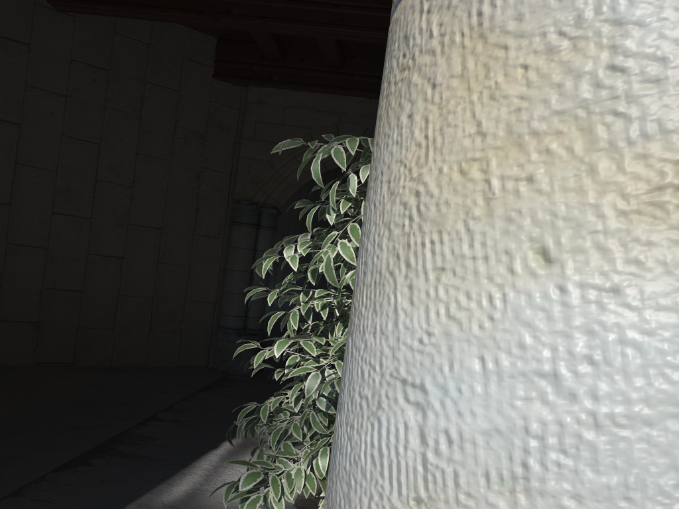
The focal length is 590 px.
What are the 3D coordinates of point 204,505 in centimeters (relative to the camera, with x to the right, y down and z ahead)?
(-65, 107, 281)

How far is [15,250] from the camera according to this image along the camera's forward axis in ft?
16.5

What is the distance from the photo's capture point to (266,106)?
5962 millimetres

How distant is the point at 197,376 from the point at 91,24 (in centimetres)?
332

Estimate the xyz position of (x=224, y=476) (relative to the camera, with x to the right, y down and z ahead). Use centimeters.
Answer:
(-63, 106, 320)

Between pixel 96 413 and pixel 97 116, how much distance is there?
275 centimetres

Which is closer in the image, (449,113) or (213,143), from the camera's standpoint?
(449,113)

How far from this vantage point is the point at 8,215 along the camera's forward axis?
497 centimetres

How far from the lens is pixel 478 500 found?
19cm

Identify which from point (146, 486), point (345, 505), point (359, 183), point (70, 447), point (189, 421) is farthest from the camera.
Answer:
point (359, 183)

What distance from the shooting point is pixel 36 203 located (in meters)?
5.08

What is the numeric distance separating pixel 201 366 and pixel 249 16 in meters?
3.43

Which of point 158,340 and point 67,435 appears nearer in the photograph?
point 67,435

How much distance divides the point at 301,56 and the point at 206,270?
2.34 m

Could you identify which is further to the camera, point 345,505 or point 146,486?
point 146,486

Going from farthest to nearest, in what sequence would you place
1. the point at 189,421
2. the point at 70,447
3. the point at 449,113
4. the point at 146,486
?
the point at 189,421 → the point at 70,447 → the point at 146,486 → the point at 449,113

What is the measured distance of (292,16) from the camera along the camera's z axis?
14.2 ft

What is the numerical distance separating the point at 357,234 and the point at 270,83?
16.6 feet

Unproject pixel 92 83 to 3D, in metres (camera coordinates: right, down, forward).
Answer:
(-2.21, -1.77, 5.25)

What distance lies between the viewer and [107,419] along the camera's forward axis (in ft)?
12.9

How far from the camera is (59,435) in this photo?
3.49m

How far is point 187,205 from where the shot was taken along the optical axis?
19.2ft

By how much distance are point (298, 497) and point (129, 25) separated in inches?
181
